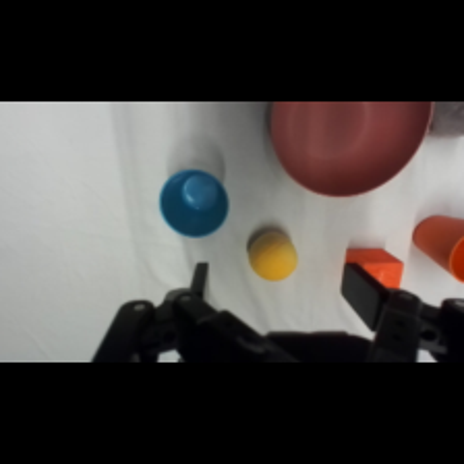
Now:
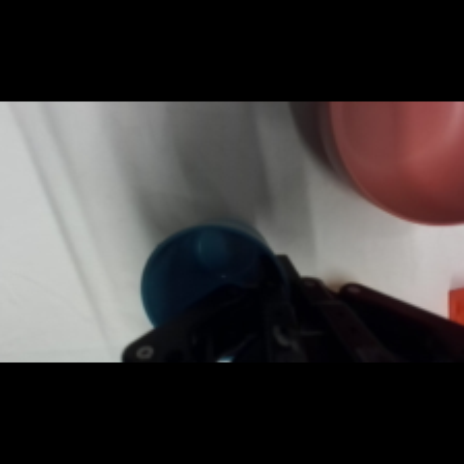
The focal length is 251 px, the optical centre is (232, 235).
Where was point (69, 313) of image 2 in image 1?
[107, 211]
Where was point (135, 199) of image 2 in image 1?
[160, 148]
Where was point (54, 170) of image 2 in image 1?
[115, 120]
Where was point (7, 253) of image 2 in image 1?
[77, 166]
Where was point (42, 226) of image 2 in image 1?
[101, 153]
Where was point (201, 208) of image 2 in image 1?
[199, 161]
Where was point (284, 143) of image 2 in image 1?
[256, 131]
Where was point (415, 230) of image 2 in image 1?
[330, 203]
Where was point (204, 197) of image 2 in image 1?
[201, 155]
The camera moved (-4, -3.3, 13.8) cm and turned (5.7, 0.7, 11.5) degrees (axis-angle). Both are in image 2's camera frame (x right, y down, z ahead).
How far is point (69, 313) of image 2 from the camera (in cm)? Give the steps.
In image 1: (107, 211)
Lens distortion: small
Without the rotation = (107, 211) rotated by (-5.7, -0.7, -11.5) degrees = (103, 262)
Shift in y = 262 - 313 = -51 px
Pixels from centre = 262 - 235 = 27 px
Depth = (focal length × move down - pixels from centre × move ahead) / shift = (251 × (-3.3) - 27 × 13.8) / (-51) = (-828.3 - 372.6) / (-51) = -1200.9 / (-51) = 23.5 cm
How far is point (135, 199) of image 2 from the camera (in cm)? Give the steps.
In image 1: (160, 148)
Lens distortion: small
Without the rotation = (160, 148) rotated by (-5.7, -0.7, -11.5) degrees = (145, 191)
Shift in x = 145 - 135 = 10 px
Pixels from centre = 145 - 232 = -87 px
Depth = (focal length × move right - pixels from centre × move ahead) / shift = (251 × (-4) - (-87) × 13.8) / 10 = (-1004 - (-1200.6)) / 10 = 196.6 / 10 = 19.7 cm
